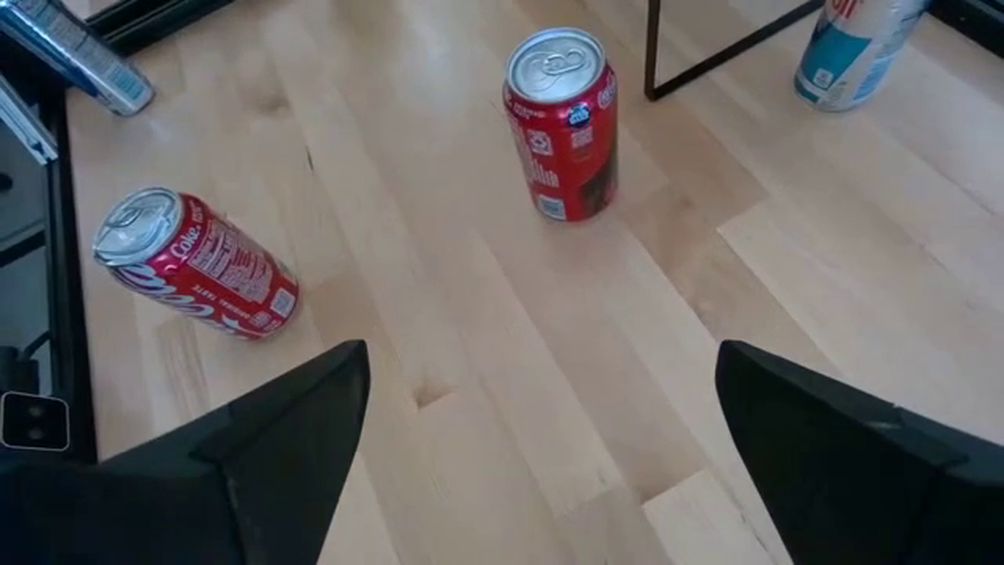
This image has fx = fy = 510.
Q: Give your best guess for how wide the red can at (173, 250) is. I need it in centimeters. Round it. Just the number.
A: 6
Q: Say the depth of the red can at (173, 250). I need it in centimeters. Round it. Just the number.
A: 28
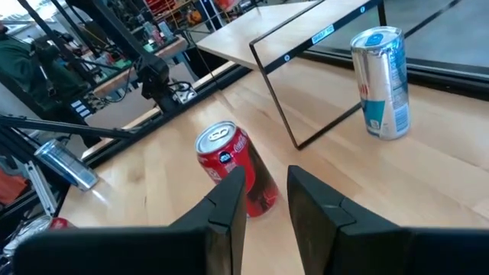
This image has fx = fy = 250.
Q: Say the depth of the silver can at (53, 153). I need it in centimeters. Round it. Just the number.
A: 57
